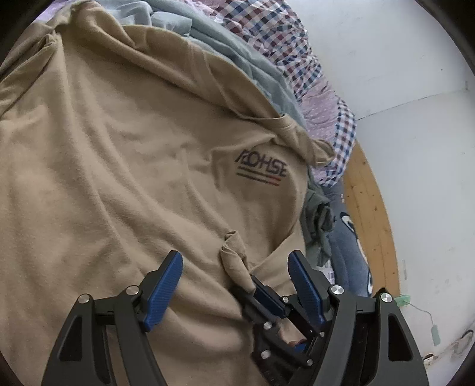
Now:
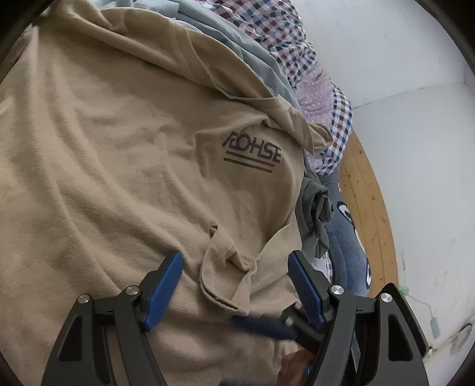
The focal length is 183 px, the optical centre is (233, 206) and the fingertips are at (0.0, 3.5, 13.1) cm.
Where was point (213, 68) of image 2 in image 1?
[227, 89]
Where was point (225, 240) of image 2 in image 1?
[238, 244]
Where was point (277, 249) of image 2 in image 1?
[282, 256]
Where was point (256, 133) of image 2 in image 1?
[265, 150]
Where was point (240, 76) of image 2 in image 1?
[251, 97]
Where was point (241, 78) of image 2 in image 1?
[252, 99]
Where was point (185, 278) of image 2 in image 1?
[203, 275]
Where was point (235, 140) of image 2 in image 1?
[247, 157]
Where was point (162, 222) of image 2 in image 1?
[185, 228]
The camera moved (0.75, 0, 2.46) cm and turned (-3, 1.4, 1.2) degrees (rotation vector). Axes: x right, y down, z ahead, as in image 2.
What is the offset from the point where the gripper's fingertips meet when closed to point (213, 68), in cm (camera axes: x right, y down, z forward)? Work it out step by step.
Match in image 1: (227, 89)
Lens distortion: too large to triangulate
Depth ≈ 16.5 cm
Right of the camera ≈ -2.3 cm
Down from the camera ≈ -15.8 cm
From the fingertips = (right, down, depth) - fingertips = (-2.3, -15.8, 16.5) - (0.0, 3.5, 13.1) = (-2.3, -19.3, 3.4) cm
If I closed now, would that point be between the fingertips? no
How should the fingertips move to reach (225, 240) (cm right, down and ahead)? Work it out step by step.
Match in image 1: (238, 244)
Lens distortion: small
Without the rotation = (238, 244) rotated by (3, -1.4, -1.2) degrees = (234, 234)
Disparity in x = 234 - 225 = 9 px, too small to triangulate
Depth ≈ 14.8 cm
Right of the camera = (x - centre x) · depth / focal length = (225 - 233) · 14.8 / 183 = -0.6 cm
Down from the camera = (y - centre y) · depth / focal length = (240 - 206) · 14.8 / 183 = 2.7 cm
From the fingertips = (right, down, depth) - fingertips = (-0.6, 2.7, 14.8) - (0.0, 3.5, 13.1) = (-0.6, -0.8, 1.7) cm
If I closed now, would that point be between the fingertips? no
